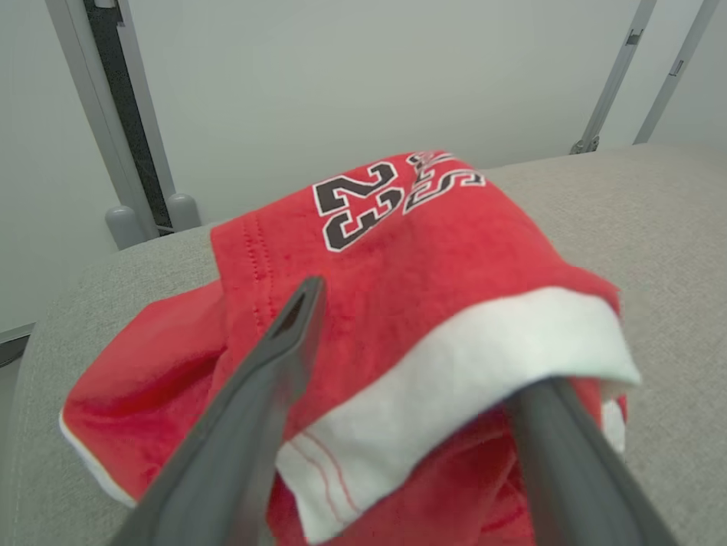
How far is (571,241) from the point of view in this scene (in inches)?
13.21

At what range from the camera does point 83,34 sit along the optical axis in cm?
42.9

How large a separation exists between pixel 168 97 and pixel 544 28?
71.0 centimetres

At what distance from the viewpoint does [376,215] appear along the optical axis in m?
0.135

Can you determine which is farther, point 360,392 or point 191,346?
point 191,346

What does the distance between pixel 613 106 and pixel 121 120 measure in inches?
43.20

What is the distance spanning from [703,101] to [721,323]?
797mm

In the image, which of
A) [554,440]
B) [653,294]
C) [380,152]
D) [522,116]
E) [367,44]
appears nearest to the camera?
[554,440]

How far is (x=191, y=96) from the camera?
0.517 meters

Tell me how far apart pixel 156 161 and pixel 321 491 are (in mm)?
573

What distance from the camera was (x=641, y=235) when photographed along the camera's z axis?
34.4 centimetres

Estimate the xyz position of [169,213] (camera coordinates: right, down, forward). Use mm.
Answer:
(-297, -91, 602)

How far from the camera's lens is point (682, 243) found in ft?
1.100

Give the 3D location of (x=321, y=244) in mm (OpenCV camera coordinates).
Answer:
(-15, -10, 135)

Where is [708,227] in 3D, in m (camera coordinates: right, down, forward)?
(0.373, -0.049, 0.360)

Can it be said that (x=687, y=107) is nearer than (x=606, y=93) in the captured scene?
Yes

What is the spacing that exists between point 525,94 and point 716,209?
1.752ft

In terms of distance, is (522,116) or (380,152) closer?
(380,152)

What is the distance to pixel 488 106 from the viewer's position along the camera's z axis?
77.9 cm

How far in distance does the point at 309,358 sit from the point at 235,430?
27 millimetres

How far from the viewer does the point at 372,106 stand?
25.77 inches

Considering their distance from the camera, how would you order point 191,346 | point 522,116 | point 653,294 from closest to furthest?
1. point 191,346
2. point 653,294
3. point 522,116

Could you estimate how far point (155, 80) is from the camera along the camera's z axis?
0.487 m
